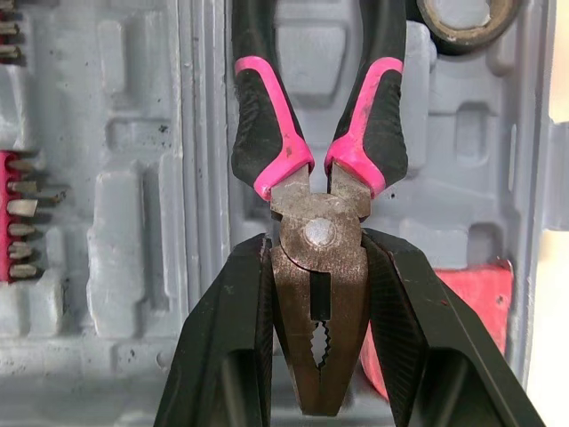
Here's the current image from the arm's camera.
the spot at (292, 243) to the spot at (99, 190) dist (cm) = 9
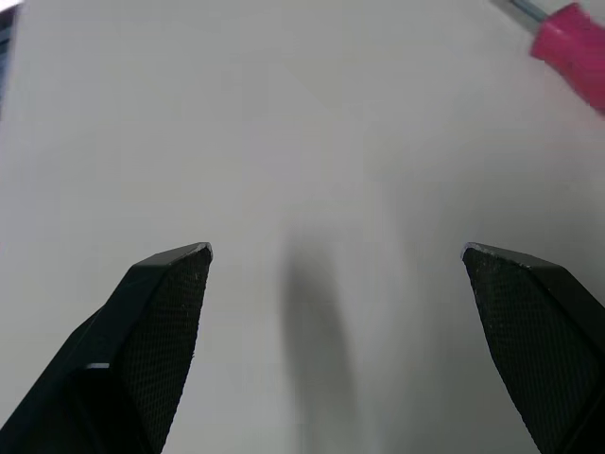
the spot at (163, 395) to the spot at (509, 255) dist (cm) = 8
